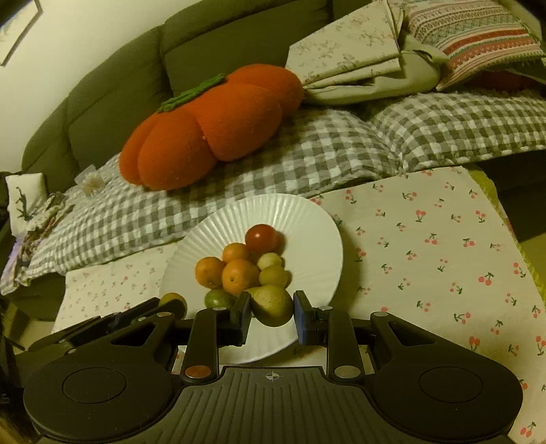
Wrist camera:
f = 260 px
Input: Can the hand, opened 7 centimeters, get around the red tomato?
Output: yes
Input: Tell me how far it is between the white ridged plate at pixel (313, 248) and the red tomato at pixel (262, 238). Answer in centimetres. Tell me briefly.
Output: Somewhere around 5.7 centimeters.
